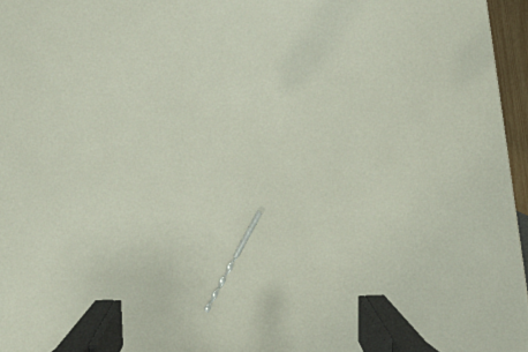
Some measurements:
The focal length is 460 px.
(1) How far are you from the drill bit seen at [235, 257]? Measure from the fingertips.
A. 0.10 m
B. 0.20 m
Solution: A. 0.10 m
(2) Before grasping the spot at pixel [346, 34], what lateral and vertical alignment move is needed?
A. right: 0.05 m and down: 0.10 m
B. left: 0.05 m and down: 0.10 m
C. right: 0.05 m and up: 0.10 m
D. left: 0.05 m and up: 0.10 m
Solution: C. right: 0.05 m and up: 0.10 m
(3) The spot at pixel [157, 269] within 0.3 m of the fingers' ends?
A. No
B. Yes
Solution: B. Yes
(4) how far the spot at pixel [53, 262] from gripper fingers
A. 0.08 m
B. 0.14 m
Solution: B. 0.14 m
(5) how far is the spot at pixel [346, 34] in front of gripper along the direction its pointing
A. 0.11 m
B. 0.06 m
Solution: A. 0.11 m
